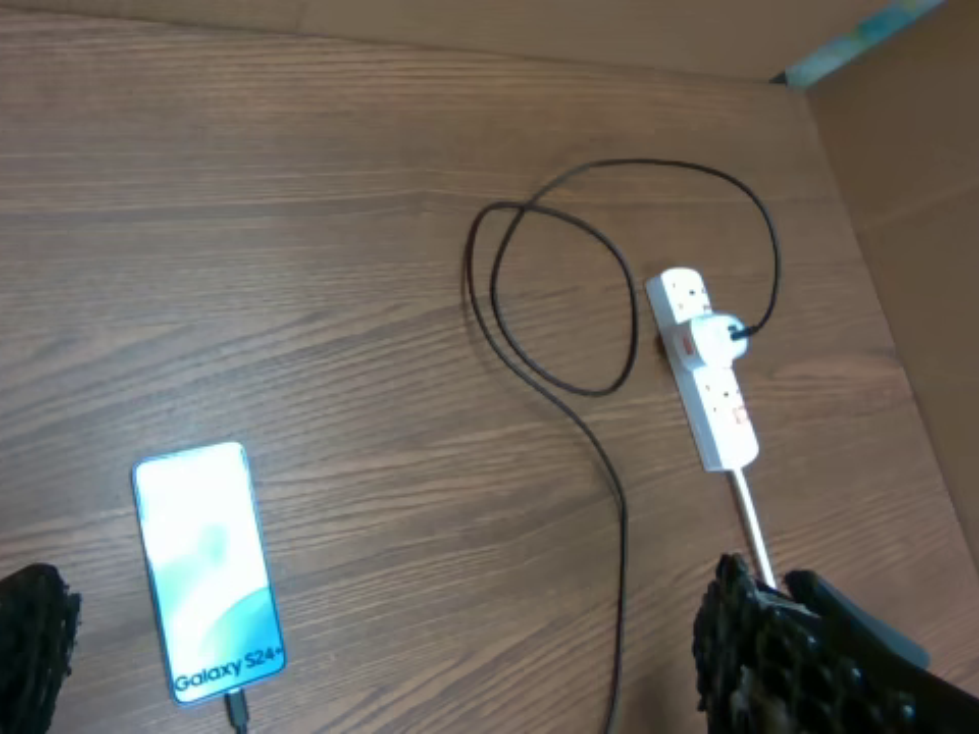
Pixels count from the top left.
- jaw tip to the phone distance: 382 millimetres
